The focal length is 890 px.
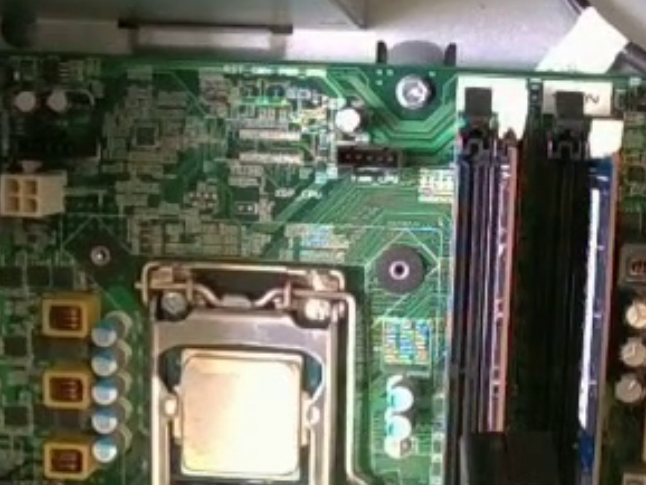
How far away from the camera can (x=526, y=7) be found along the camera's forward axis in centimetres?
21.4

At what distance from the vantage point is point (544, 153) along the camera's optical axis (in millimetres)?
199

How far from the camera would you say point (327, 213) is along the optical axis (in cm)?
21.9

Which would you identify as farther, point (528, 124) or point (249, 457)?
point (249, 457)

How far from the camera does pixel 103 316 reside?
0.231 metres

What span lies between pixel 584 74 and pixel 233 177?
3.52 inches

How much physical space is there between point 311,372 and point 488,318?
0.151 feet

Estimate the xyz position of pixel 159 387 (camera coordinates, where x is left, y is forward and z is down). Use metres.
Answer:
(0.040, 0.227, 0.036)

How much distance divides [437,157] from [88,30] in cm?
9.4

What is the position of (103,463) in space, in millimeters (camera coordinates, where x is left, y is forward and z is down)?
(55, 235, 56)

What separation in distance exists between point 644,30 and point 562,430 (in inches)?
3.96

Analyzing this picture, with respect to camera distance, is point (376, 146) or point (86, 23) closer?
point (376, 146)

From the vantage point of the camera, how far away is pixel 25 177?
8.57 inches

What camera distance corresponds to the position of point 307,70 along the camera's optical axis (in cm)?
21.6

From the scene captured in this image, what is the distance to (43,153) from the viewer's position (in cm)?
22.4

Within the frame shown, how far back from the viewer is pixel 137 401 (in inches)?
9.02

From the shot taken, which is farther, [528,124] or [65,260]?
[65,260]

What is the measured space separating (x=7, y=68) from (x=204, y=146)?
0.167 ft

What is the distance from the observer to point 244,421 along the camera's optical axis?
0.736 feet

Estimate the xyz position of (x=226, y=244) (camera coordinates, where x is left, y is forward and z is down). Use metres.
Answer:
(0.023, 0.224, 0.000)

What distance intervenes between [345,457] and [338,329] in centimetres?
3.3
